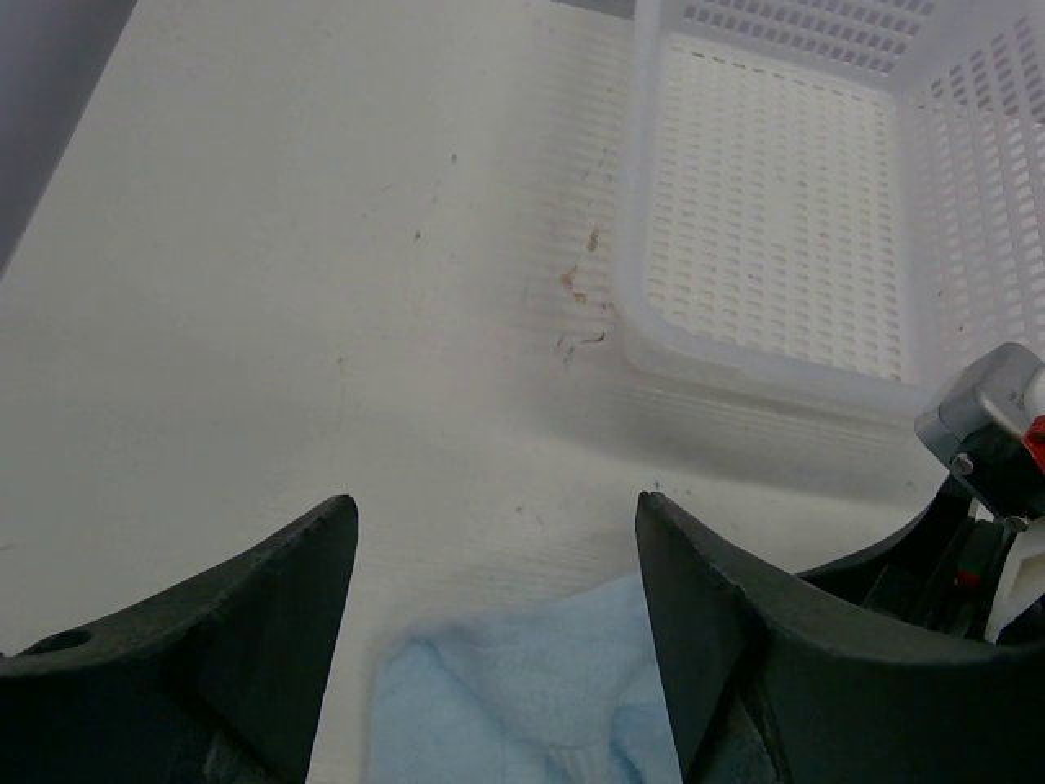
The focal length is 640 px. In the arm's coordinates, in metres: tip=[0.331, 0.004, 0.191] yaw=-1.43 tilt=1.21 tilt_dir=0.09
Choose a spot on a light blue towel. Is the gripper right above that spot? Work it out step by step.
Light blue towel: at (539, 694)
Where the gripper would land: (457, 574)
Error right in the picture ≈ 0.041 m
Error up in the picture ≈ -0.055 m
Picture right, in the arm's axes = (cos(yaw), sin(yaw)) = (cos(-1.43), sin(-1.43)) = (0.140, -0.990)
Picture up, in the arm's axes = (-sin(yaw), cos(yaw)) = (0.990, 0.140)
Move = error right × picture right + error up × picture up = 0.041 × (0.140, -0.990) + (-0.055) × (0.990, 0.140) = (-0.049, -0.048) m
New position = tip + move = (0.331, 0.004) + (-0.049, -0.048) = (0.282, -0.044) m
Length of the move = √((-0.049)² + (-0.048)²) = 0.069 m
Lined up (within 0.02 m)? 0.069 ≥ 0.02, so no
